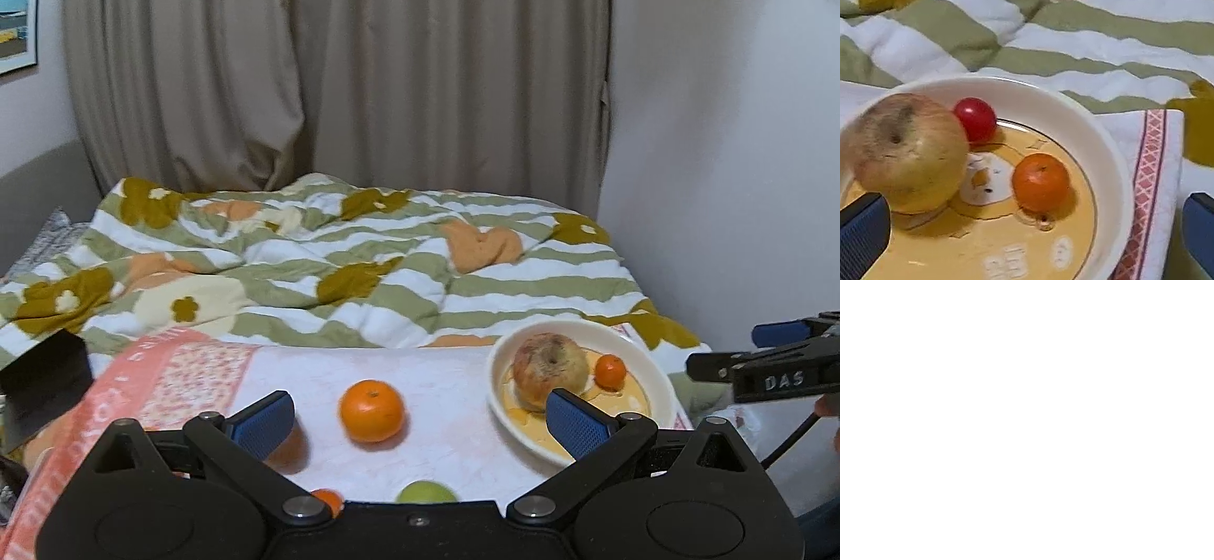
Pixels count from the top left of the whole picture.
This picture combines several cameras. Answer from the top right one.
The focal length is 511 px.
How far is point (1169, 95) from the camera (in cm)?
58.5
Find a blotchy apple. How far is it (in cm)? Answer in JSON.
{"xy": [909, 154], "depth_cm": 27.5}
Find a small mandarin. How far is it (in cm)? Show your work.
Pixel: (1041, 182)
Endpoints: (1019, 204), (1061, 162)
Span in pixels = √((1061 − 1019)² + (204 − 162)²) = 59 px
Actual span ≈ 3.7 cm
Depth = focal length × actual span / span in pixels = 511 × 3.7 / 59 = 32.0 cm
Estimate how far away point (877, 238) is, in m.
0.12
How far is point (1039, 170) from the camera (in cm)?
30.4
